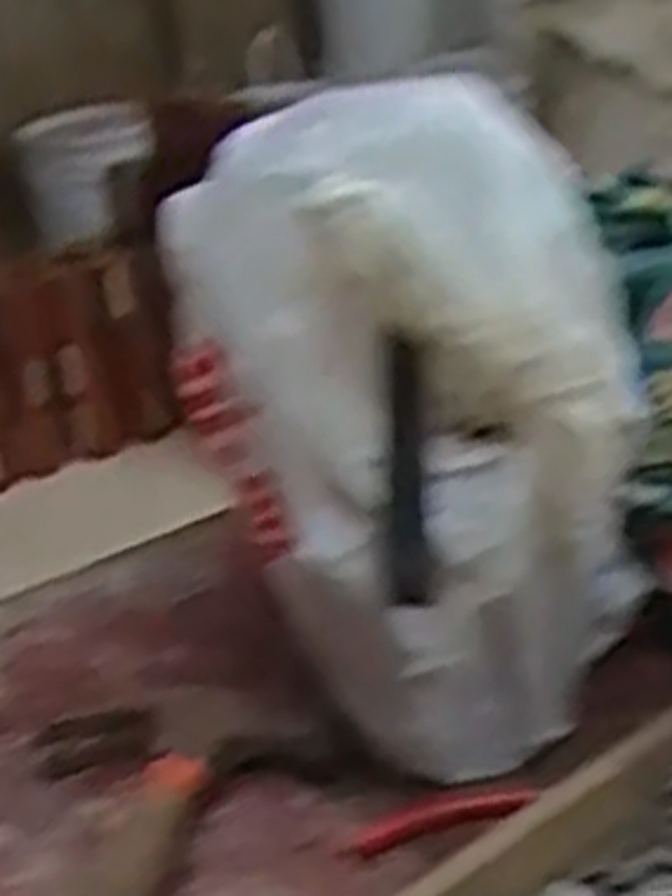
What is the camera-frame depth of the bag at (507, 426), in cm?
57.9
